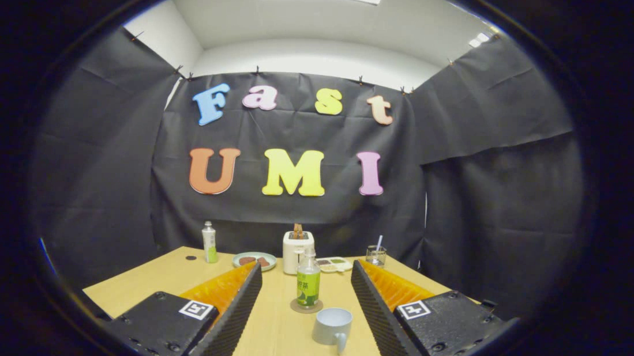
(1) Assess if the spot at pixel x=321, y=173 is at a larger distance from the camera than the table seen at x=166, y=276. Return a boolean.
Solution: True
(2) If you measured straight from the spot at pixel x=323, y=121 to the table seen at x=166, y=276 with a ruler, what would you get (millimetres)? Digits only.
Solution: 1222
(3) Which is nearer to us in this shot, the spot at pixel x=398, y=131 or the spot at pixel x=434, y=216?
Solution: spot at pixel x=434, y=216
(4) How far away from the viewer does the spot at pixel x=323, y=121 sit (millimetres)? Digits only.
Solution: 1124
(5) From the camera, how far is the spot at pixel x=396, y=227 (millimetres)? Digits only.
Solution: 1068
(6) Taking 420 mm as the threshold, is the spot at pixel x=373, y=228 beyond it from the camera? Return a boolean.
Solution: True
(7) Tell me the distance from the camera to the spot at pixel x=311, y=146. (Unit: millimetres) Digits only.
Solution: 1084
